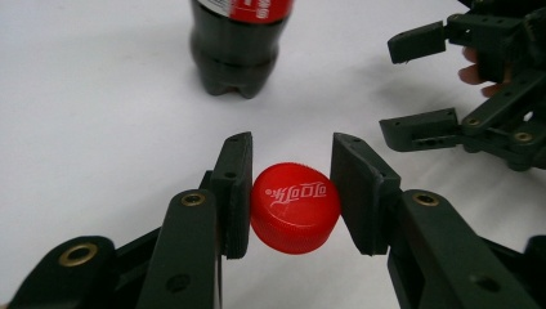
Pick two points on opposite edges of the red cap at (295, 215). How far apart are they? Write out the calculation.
Real size ≈ 3.2 cm
Opposite edges: (295, 164), (295, 252)
Size in the image = 252 − 164 = 88 px
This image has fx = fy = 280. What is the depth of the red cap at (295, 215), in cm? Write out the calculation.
Distance from the camera = focal length × real size / size in the image = 280 × 3.2 / 88 = 10.2 cm
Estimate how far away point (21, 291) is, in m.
0.050
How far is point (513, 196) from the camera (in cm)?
21.5
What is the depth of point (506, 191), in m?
0.216
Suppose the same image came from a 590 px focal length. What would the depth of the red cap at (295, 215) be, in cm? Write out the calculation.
Distance from the camera = focal length × real size / size in the image = 590 × 3.2 / 88 = 21.5 cm
